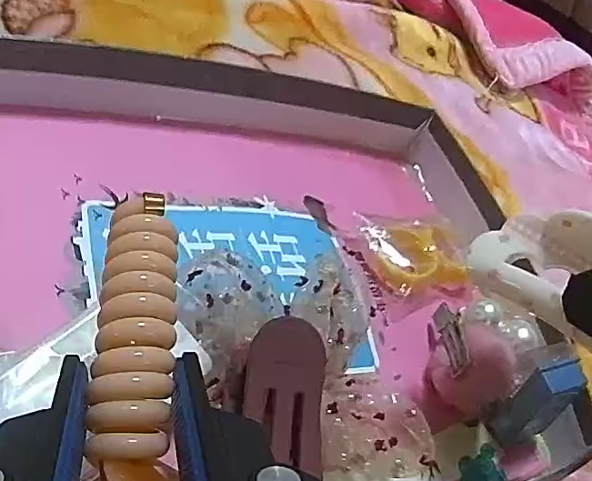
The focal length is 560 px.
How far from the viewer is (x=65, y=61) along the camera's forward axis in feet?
0.780

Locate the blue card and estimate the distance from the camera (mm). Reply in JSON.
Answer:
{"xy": [287, 244], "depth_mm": 260}

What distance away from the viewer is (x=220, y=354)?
0.581 ft

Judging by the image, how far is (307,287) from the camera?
22.5 cm

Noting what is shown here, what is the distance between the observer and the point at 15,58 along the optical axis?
0.225 meters

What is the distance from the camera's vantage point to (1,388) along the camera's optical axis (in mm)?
148

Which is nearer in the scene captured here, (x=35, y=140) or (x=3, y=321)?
(x=3, y=321)

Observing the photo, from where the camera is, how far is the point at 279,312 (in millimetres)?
202

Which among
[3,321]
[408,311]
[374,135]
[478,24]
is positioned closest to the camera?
[3,321]

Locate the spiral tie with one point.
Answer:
(133, 335)

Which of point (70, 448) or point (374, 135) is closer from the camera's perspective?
point (70, 448)

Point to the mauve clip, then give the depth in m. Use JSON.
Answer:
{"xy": [278, 389], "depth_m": 0.163}

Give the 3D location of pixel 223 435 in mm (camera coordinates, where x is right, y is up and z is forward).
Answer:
(-11, -33, 92)

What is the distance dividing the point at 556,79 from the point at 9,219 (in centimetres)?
64.5

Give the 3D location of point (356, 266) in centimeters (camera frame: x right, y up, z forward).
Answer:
(3.0, -1.3, 27.4)

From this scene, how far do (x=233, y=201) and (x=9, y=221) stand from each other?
0.104 metres

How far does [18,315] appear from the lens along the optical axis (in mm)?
179

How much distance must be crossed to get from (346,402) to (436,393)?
7.7 centimetres

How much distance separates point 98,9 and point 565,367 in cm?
34.0

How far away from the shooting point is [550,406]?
23.3cm
